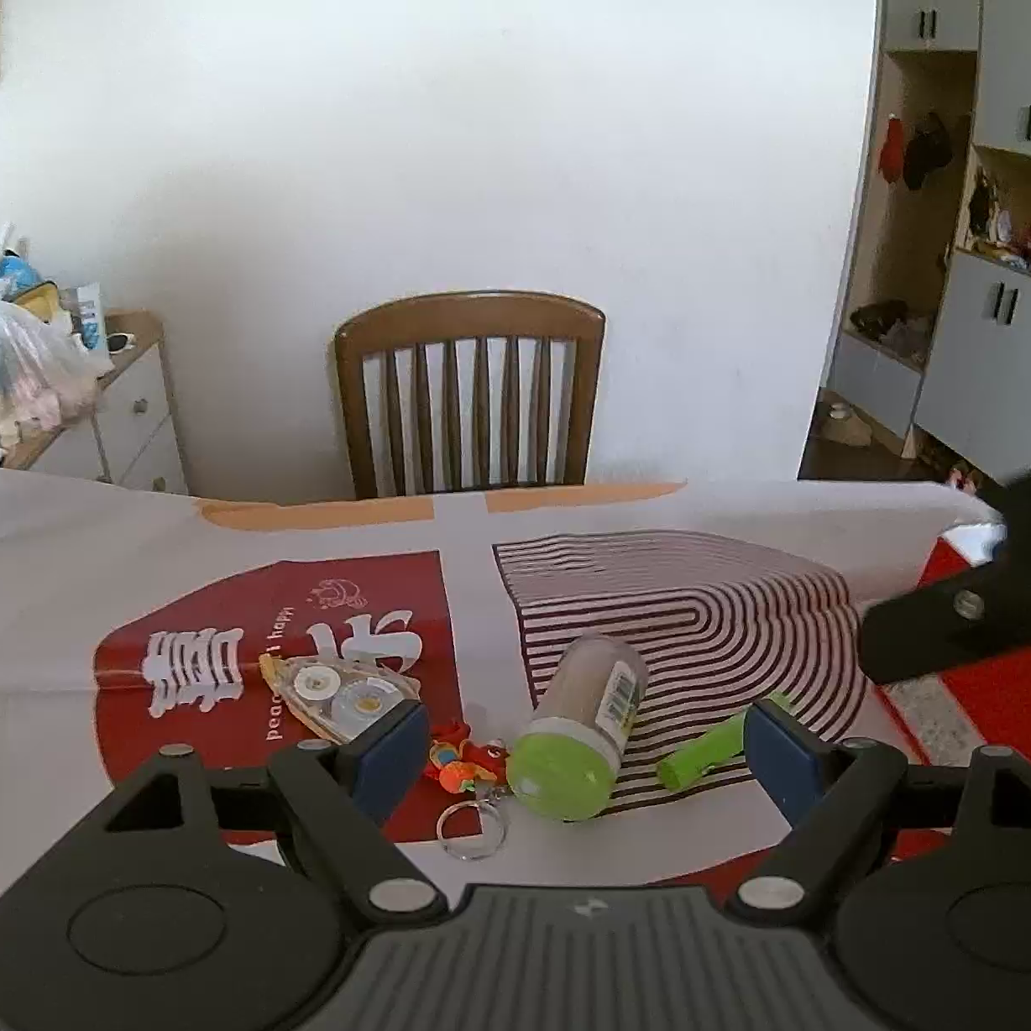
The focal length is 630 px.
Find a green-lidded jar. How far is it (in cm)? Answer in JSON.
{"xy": [563, 763], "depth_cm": 24.3}
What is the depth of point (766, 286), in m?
1.115
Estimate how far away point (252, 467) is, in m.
1.033
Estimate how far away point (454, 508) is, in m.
0.466
